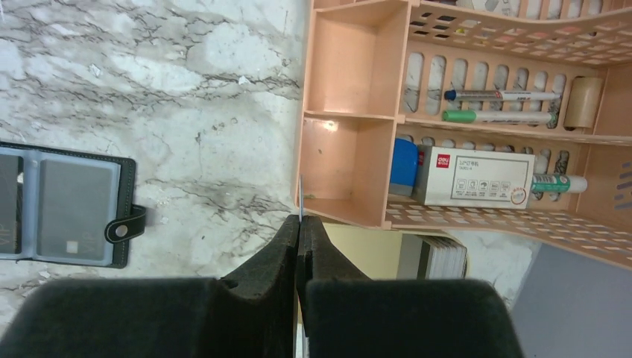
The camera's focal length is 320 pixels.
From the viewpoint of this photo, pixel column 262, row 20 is 11 in away.
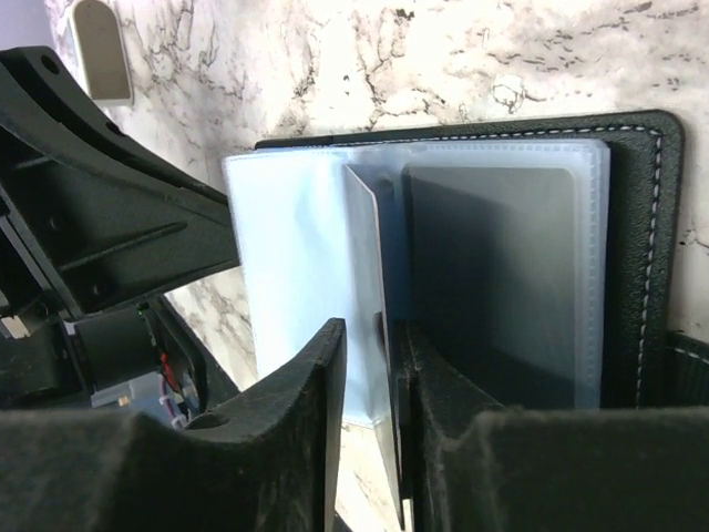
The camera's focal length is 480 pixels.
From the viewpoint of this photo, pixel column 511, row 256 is 4 in away.
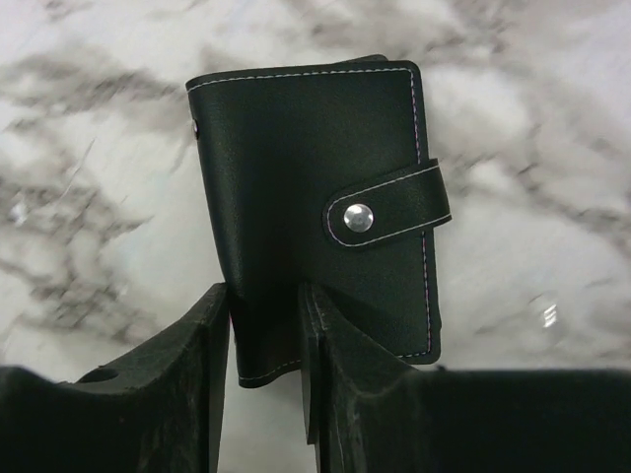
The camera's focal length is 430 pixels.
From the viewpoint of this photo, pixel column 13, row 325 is 7 in away.
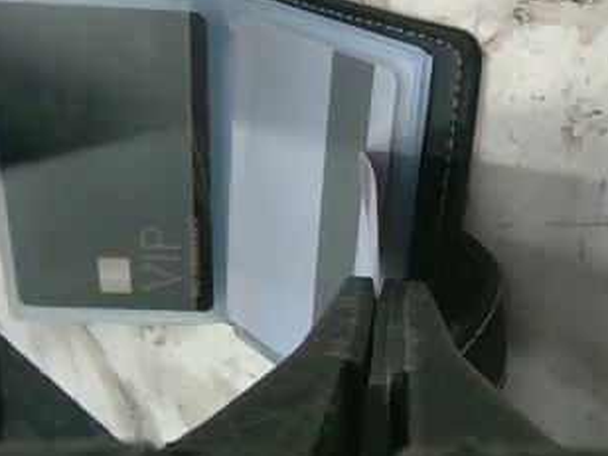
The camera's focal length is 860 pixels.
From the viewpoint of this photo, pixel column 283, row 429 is 3 in away.
